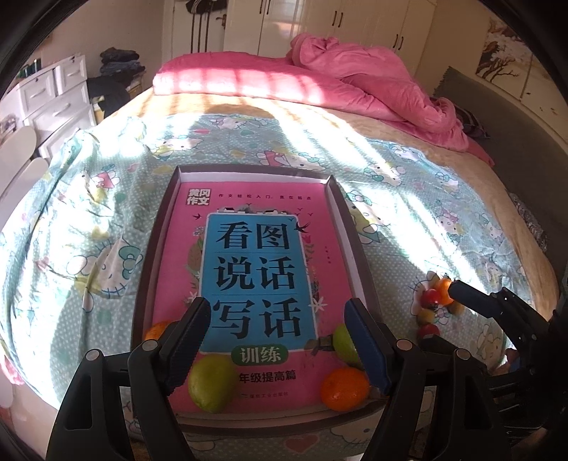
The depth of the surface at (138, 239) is twenty-two centimetres.
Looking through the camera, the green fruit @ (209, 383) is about thirteen centimetres away.
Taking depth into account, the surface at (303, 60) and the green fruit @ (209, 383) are one hundred three centimetres apart.
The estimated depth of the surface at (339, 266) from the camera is twenty-five centimetres.
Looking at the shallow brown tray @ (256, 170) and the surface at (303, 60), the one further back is the surface at (303, 60).
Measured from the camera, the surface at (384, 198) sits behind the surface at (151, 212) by eleven centimetres.
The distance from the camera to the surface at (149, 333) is fourteen centimetres.
